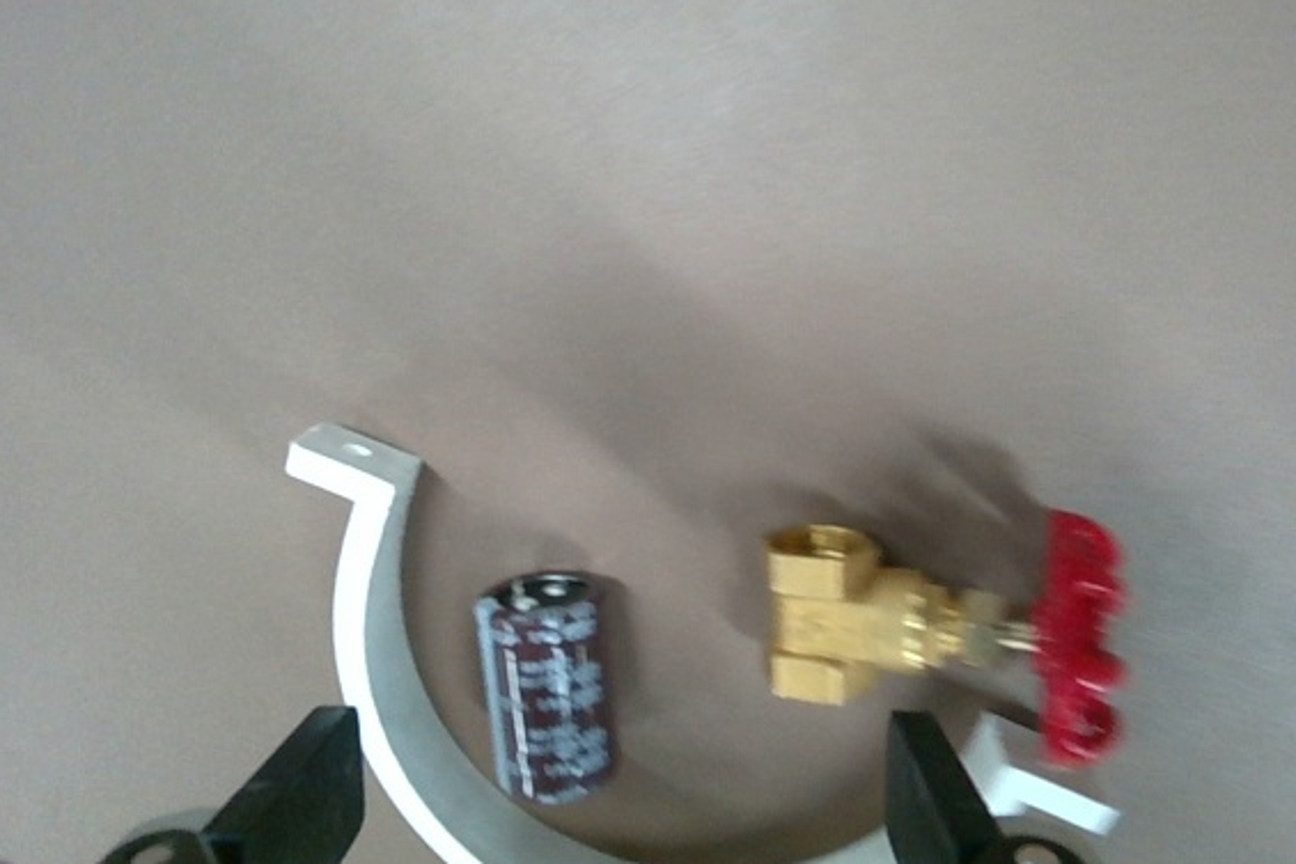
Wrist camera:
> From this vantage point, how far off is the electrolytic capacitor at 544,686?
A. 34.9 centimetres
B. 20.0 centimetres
B. 20.0 centimetres
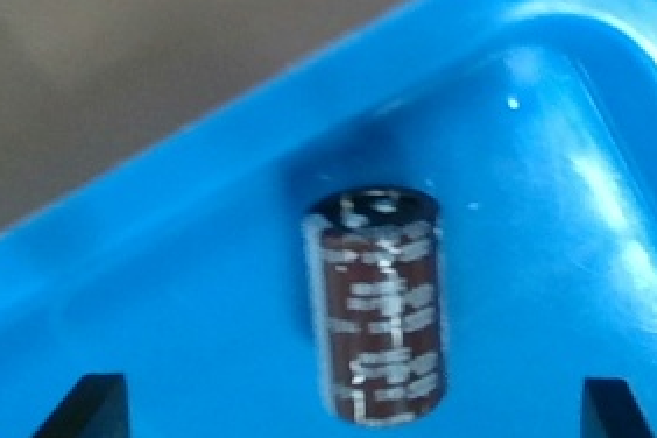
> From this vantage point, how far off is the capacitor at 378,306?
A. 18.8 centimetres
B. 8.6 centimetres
A. 18.8 centimetres
